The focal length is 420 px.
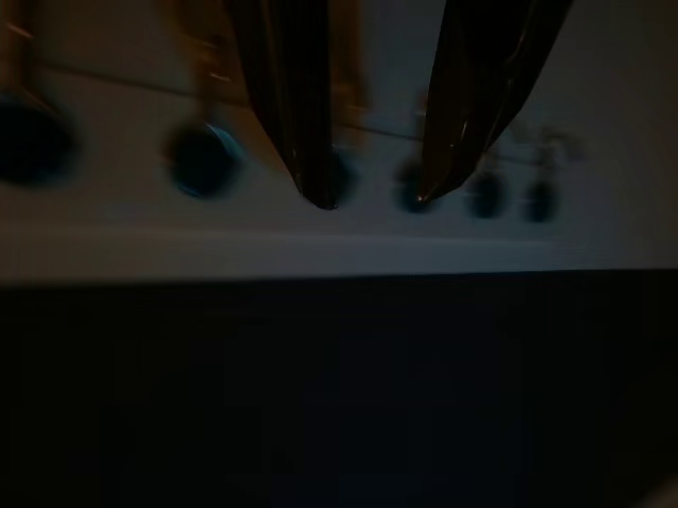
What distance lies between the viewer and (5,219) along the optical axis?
107mm

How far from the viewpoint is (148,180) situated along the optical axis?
12.1 cm

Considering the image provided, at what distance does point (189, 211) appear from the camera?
128mm

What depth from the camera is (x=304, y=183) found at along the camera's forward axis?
90 mm

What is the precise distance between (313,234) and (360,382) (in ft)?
0.232

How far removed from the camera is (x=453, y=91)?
0.264 ft

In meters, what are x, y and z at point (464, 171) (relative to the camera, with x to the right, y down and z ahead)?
(0.027, -0.019, 0.091)

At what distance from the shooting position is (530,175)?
21.6 centimetres

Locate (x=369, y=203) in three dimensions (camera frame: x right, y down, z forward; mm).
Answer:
(11, -22, 162)

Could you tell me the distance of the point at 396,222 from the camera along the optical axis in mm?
172

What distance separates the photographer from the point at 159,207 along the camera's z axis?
0.124m

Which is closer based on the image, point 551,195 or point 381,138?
point 381,138

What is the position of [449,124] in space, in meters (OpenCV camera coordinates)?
(0.023, -0.028, 0.086)

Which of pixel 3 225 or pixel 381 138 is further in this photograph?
pixel 381 138

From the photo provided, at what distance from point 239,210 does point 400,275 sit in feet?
0.254

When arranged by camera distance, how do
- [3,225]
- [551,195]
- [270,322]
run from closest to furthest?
[3,225] < [270,322] < [551,195]

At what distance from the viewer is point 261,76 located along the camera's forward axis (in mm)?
73

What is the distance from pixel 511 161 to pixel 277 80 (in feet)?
0.542

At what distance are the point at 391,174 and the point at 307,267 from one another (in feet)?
0.159

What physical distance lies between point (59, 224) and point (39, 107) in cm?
3.0

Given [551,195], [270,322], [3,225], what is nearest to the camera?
[3,225]

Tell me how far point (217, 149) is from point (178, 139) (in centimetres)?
1.2

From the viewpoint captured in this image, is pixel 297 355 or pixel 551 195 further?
pixel 551 195
